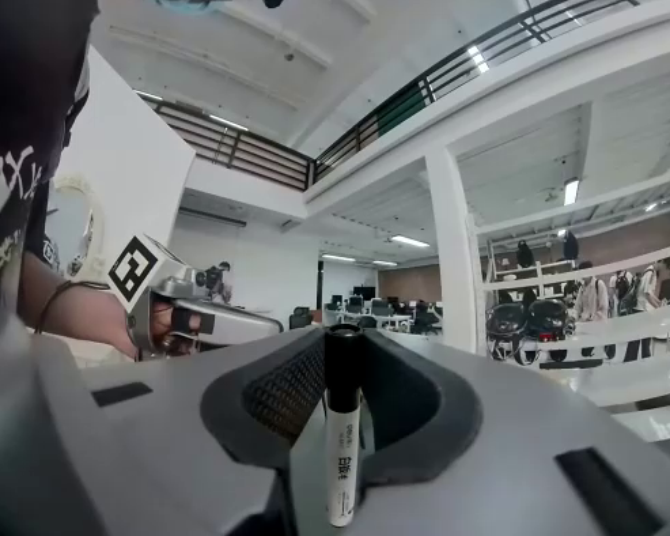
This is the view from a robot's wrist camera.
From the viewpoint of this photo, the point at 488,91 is 1.0m away.
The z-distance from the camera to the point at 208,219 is 3.6m.
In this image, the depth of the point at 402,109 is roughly 2.1m.
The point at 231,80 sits 3.5m from the camera.
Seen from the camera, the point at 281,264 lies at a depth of 4.5m.
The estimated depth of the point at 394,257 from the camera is 5.9m.
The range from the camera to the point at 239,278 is 3.9m.
